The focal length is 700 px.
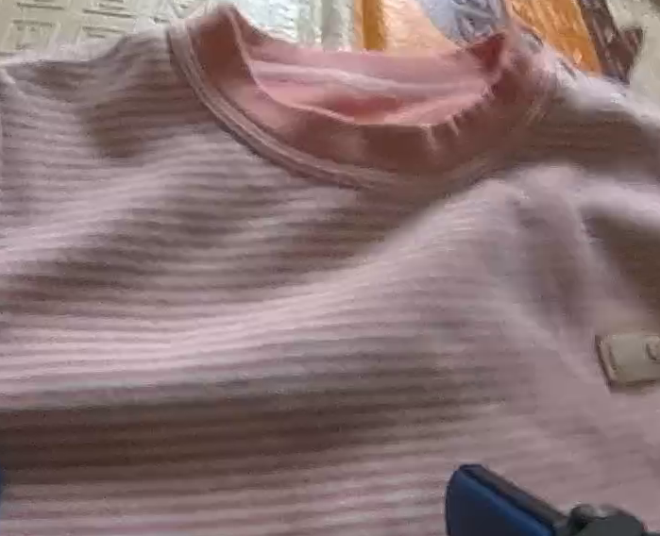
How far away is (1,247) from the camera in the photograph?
0.503ft

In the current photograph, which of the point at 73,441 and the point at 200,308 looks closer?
the point at 73,441

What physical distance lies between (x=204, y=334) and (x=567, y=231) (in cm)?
10.8

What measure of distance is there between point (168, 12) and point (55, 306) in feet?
0.423

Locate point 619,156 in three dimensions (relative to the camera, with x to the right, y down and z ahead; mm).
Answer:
(95, -37, 214)

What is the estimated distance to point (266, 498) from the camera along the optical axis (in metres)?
0.146

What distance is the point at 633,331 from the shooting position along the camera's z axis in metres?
0.194

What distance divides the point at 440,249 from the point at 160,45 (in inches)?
3.70

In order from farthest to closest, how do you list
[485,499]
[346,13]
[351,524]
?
1. [346,13]
2. [351,524]
3. [485,499]

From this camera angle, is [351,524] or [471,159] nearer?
[351,524]

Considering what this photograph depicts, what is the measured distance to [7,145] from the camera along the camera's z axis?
167mm

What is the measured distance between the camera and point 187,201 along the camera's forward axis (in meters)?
0.172

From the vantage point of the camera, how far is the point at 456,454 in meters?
0.161

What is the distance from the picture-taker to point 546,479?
0.165 meters

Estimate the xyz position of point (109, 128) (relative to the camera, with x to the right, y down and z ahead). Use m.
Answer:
(-0.058, -0.038, 0.178)

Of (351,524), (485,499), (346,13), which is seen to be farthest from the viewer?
(346,13)

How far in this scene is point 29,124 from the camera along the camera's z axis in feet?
0.562

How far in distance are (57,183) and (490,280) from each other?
115 millimetres

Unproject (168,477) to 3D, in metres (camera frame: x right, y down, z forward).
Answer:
(-0.034, 0.044, 0.142)

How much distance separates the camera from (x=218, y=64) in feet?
0.616

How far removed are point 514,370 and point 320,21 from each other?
151mm

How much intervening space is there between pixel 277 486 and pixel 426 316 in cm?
5.4

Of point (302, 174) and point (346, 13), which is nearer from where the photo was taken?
point (302, 174)
